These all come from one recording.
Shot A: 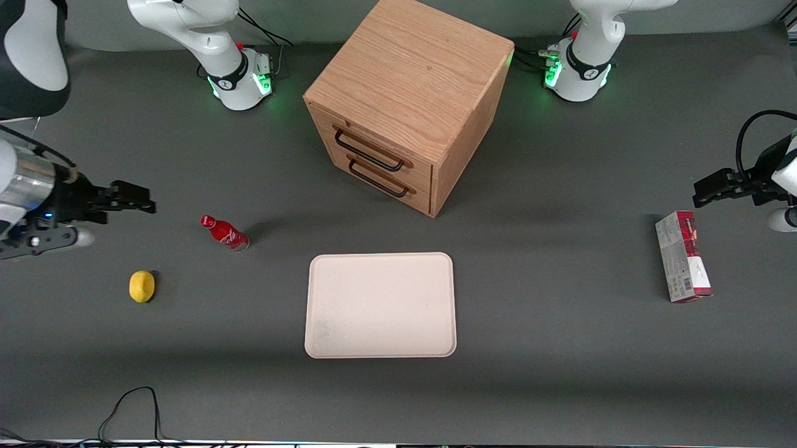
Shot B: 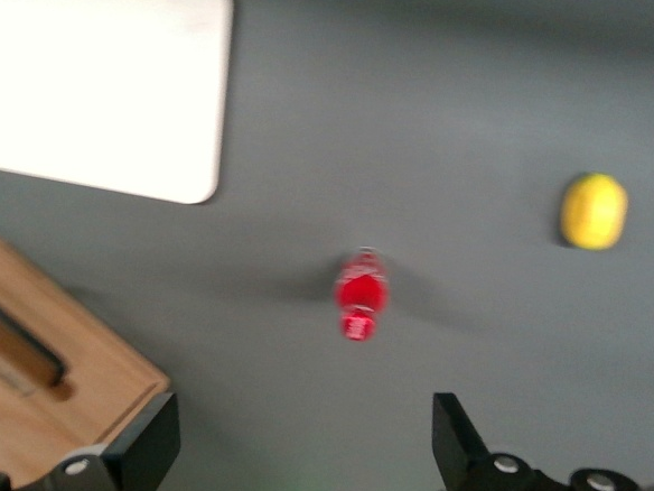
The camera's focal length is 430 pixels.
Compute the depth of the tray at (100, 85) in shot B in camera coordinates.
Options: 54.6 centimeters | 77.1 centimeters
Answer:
54.6 centimeters
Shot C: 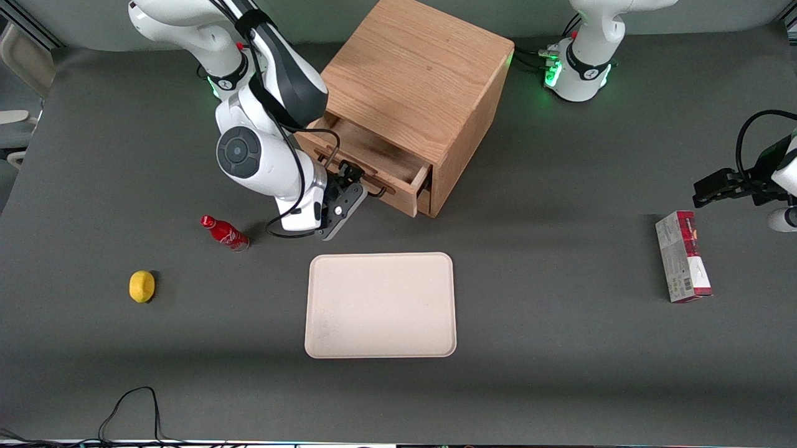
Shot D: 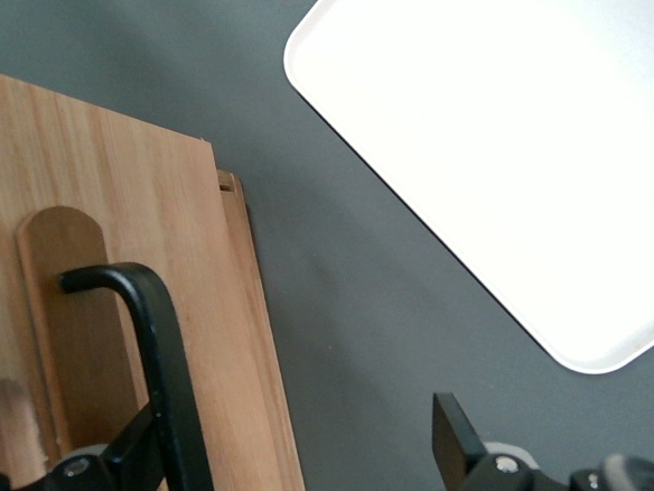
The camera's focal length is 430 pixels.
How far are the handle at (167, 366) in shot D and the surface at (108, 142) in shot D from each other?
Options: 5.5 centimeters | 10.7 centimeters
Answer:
10.7 centimeters
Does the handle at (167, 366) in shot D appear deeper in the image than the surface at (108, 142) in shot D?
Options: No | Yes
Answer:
No
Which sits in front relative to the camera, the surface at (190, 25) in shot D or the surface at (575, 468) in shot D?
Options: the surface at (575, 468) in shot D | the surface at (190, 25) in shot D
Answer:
the surface at (575, 468) in shot D
